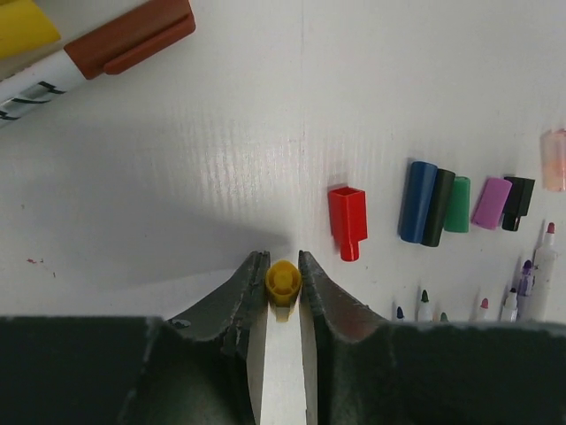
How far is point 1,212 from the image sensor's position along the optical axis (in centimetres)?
10.8

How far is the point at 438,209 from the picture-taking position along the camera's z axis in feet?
0.59

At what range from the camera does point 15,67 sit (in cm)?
10.0

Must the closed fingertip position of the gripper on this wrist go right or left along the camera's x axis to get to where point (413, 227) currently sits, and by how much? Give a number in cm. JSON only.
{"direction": "right", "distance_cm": 6.6}

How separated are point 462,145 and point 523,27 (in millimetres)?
72

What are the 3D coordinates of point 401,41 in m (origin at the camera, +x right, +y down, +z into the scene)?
(0.054, -0.079, 0.156)

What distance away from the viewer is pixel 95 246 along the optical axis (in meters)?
0.12

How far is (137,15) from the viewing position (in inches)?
4.06

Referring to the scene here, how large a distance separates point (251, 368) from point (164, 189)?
7.6 centimetres

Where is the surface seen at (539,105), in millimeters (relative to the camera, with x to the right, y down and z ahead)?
(157, -68, 210)

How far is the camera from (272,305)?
124 mm

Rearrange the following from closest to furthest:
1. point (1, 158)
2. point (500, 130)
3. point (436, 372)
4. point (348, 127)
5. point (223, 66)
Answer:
point (436, 372) < point (1, 158) < point (223, 66) < point (348, 127) < point (500, 130)

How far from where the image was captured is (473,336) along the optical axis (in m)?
0.03

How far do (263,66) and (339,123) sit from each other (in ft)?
0.14

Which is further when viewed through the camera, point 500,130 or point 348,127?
point 500,130

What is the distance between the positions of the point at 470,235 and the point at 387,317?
0.243ft

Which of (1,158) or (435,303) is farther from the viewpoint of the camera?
(435,303)

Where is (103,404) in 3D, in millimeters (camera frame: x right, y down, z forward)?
(-15, 16, 29)

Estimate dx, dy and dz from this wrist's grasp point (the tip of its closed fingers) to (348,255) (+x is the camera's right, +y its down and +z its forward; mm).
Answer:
(30, 0, 13)

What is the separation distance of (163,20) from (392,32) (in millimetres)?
100

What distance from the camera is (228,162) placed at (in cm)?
13.6

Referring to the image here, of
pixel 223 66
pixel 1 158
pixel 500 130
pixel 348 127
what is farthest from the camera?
pixel 500 130

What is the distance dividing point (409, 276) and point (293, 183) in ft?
0.31

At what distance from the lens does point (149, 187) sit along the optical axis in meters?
0.12

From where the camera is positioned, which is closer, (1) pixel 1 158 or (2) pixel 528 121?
(1) pixel 1 158

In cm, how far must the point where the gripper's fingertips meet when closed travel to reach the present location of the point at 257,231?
1.6

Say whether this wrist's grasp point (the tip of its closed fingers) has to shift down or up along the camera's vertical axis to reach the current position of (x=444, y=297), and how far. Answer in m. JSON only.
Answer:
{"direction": "down", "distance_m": 0.033}
